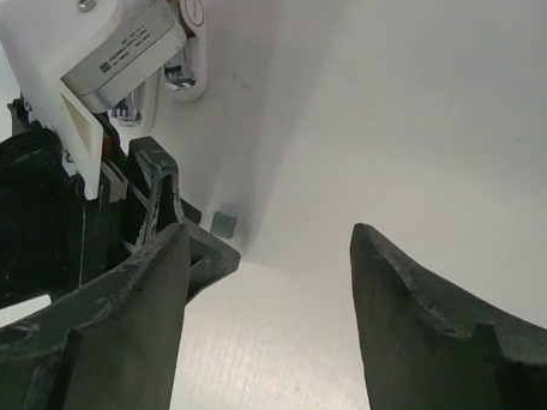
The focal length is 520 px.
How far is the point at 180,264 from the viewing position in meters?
0.132

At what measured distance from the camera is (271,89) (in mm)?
300

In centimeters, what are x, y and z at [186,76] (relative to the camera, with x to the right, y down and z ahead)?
(-5.3, -7.9, 31.0)

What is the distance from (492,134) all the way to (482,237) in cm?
5.0

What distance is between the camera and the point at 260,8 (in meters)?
0.306

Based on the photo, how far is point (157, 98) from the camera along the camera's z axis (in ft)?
1.102

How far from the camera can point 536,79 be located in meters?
0.241

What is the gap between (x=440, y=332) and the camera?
76mm

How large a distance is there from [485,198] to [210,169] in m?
0.157

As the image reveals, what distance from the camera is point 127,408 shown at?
0.086 metres

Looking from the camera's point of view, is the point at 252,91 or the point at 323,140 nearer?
the point at 323,140

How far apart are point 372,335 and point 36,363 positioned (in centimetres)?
7.9

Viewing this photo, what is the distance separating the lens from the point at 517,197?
243 millimetres

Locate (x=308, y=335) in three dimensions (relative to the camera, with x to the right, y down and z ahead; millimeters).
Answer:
(19, 70, 285)

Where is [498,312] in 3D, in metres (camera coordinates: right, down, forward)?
(0.038, 0.018, 0.088)

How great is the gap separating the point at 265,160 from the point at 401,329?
21.5 centimetres

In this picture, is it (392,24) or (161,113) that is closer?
(392,24)

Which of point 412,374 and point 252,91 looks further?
point 252,91

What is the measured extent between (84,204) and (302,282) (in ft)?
0.434

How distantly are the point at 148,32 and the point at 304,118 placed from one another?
0.416 feet

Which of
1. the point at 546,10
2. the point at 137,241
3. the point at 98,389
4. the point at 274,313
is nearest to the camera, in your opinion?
the point at 98,389

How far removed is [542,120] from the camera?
0.239 m

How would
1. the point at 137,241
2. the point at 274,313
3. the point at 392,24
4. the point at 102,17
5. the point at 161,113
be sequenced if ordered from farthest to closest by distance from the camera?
the point at 161,113
the point at 274,313
the point at 392,24
the point at 137,241
the point at 102,17
